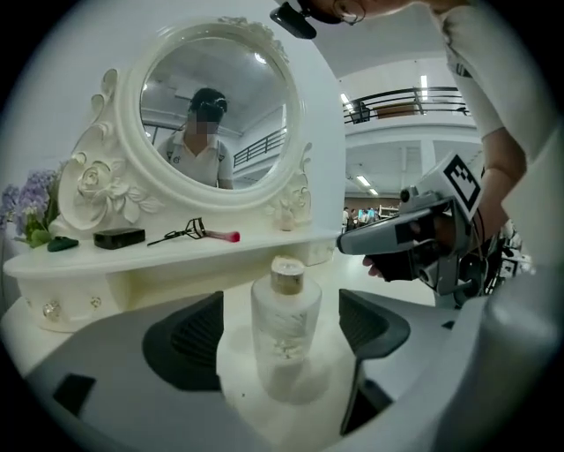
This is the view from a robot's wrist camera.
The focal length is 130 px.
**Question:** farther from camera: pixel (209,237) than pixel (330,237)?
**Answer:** no

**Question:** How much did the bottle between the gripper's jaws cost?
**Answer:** I can't tell the bottle's price from the photo.

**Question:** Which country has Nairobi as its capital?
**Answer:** Kenya

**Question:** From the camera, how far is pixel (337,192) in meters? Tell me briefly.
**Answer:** Looks like 0.79 meters.

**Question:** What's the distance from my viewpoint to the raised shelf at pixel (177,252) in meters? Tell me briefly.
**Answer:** The depth is 0.14 meters.

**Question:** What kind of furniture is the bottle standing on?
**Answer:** A white dressing table

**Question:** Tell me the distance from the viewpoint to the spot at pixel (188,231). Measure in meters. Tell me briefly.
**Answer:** 0.19 meters or so.

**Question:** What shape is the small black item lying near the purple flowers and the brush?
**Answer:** Roughly a rectangular box

